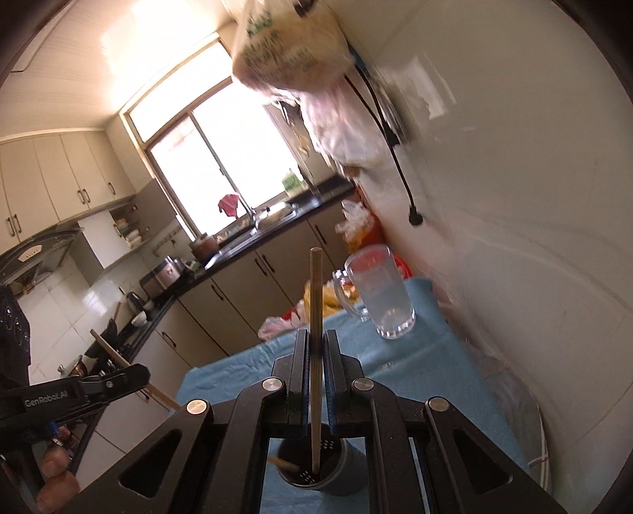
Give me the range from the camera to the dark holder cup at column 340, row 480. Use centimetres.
It's 18.4 centimetres away.
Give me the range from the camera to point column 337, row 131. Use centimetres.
It's 50.8 centimetres away.
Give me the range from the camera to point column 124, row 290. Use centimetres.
It's 163.8 centimetres away.
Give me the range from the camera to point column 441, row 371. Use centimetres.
It's 30.3 centimetres away.
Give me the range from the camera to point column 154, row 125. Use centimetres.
It's 156.8 centimetres away.
